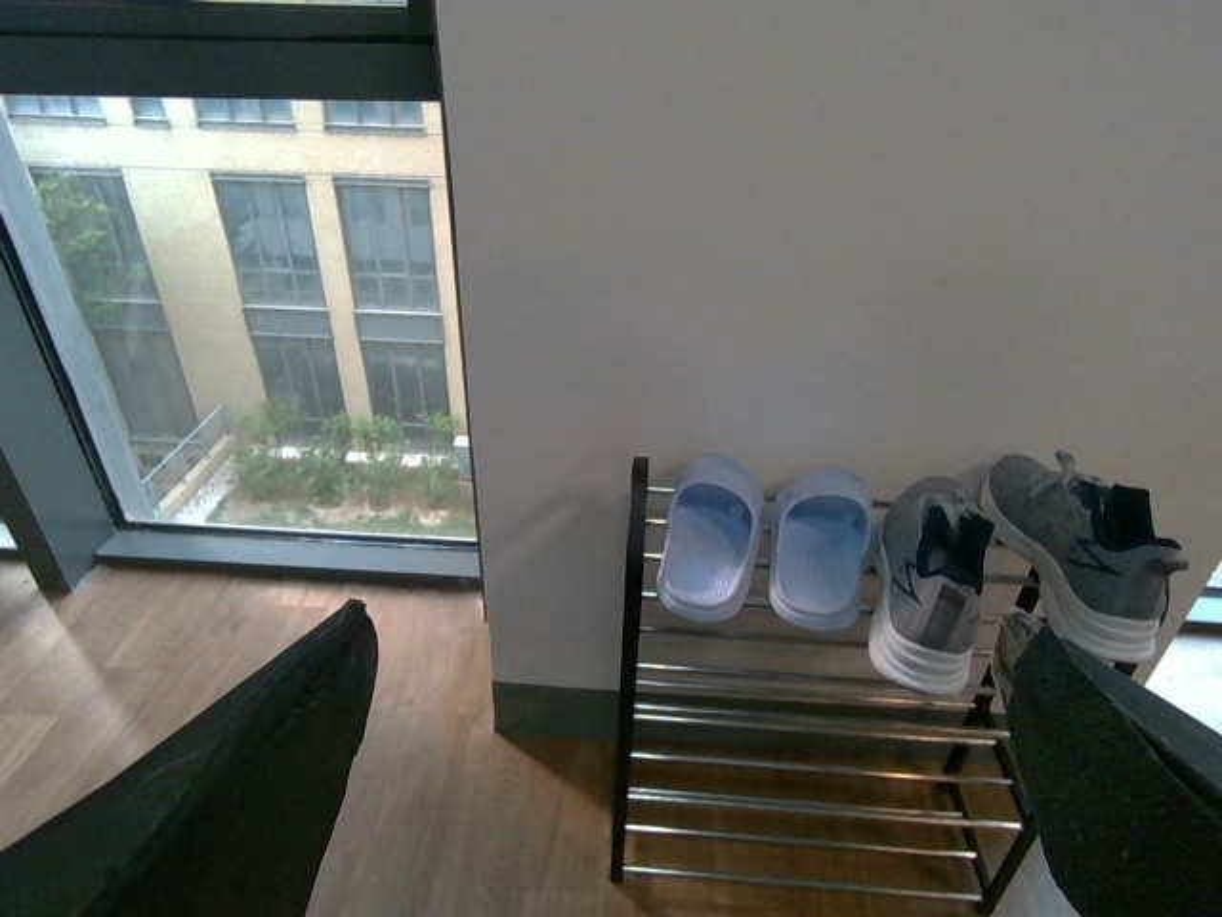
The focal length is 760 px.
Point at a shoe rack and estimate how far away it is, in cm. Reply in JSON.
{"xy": [787, 801], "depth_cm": 96.7}
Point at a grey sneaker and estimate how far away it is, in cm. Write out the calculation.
Pixel: (1083, 530)
Edges: (1046, 468), (1152, 649)
Apparent size = √((1152 - 1046)² + (649 - 468)²) = 210 px
True size ≈ 17.2 cm
Depth = focal length · true size / apparent size = 760 · 17.2 / 210 = 62.2 cm
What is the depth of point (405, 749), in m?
1.070
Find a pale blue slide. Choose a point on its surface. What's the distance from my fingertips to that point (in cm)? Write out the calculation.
Where the fingertips would meet: at (676, 629), depth ≈ 10.2 cm
Pale blue slide: at (715, 520), depth ≈ 73.9 cm
Forward = object depth - fingertip depth = 73.9 - 10.2 = 63.7 cm
Right of the fingertips ≈ 9.3 cm
Down from the fingertips ≈ 2.9 cm
Straight-line distance = √(forward² + right² + down²) = √(63.7² + 9.3² + 2.9²) = 64.4 cm
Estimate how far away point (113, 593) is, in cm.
139.1
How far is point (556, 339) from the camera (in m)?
0.714
